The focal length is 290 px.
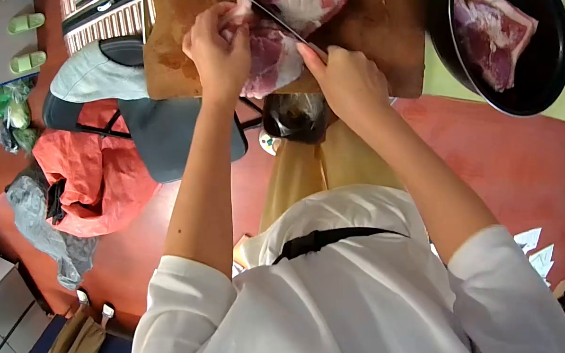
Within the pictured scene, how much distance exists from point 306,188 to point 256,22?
433mm

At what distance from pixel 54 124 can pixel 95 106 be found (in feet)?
1.565

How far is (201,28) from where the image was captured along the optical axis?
30.2cm

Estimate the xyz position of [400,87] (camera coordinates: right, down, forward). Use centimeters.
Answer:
(18.8, -14.2, 42.1)

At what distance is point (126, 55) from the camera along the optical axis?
523mm

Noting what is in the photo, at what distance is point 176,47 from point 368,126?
0.319 metres

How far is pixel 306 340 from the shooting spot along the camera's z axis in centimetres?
19.0

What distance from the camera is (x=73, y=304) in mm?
2334

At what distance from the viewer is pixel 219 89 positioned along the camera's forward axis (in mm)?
305

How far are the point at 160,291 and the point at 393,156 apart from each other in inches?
10.58

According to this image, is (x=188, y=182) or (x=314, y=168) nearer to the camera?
(x=188, y=182)

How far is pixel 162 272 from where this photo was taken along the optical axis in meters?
0.272

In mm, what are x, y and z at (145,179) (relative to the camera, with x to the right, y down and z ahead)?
(-565, 10, 1114)

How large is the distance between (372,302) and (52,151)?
1.366 m

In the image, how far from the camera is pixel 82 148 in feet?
3.039

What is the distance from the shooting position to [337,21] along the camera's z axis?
38.3cm

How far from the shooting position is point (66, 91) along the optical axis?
0.541m

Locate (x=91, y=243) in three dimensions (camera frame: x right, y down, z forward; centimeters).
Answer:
(-116.3, 39.6, 146.5)

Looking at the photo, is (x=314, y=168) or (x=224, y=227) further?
(x=314, y=168)

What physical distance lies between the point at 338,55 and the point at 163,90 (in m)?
0.290
